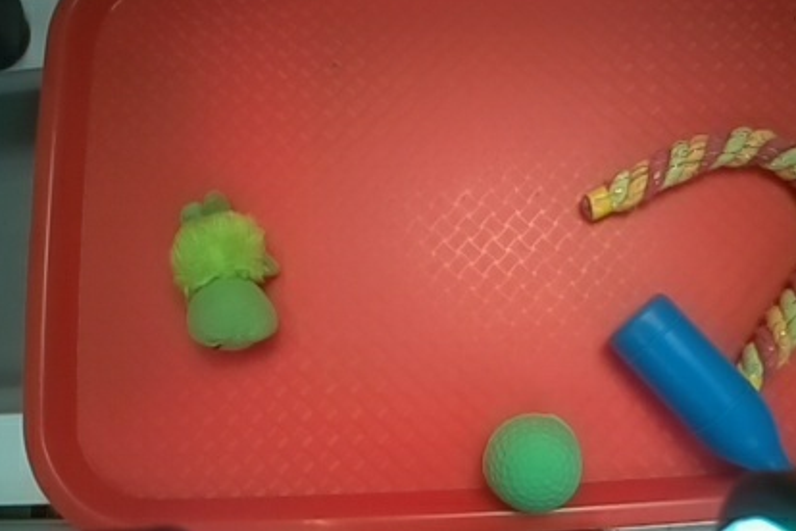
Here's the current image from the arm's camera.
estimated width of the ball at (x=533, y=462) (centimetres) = 4.0
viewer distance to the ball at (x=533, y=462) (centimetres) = 25.3
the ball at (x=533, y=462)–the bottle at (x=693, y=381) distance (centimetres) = 7.4
